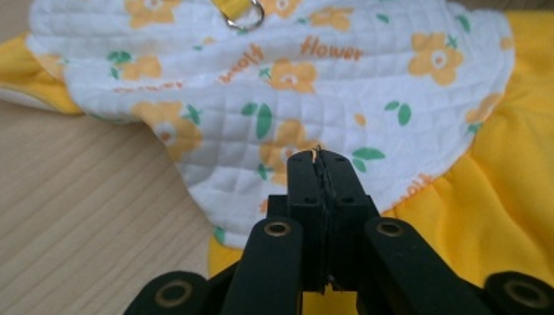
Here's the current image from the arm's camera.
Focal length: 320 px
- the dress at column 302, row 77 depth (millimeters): 162
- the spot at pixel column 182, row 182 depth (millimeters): 149
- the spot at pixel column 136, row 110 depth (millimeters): 135
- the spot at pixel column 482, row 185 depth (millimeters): 127
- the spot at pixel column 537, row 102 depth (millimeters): 143
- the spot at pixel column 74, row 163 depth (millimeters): 155
